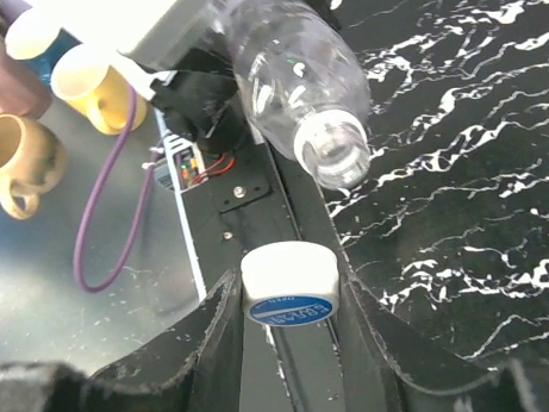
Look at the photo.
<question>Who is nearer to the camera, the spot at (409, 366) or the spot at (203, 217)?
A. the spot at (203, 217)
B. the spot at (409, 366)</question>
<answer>B</answer>
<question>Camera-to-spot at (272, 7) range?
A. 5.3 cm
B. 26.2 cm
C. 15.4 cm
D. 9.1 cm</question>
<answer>B</answer>
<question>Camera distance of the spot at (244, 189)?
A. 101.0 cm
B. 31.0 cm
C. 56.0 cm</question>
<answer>C</answer>
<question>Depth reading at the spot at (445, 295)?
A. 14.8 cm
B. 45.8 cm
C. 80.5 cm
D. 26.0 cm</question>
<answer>B</answer>
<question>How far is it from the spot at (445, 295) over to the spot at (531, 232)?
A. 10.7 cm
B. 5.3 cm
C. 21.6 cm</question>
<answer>A</answer>
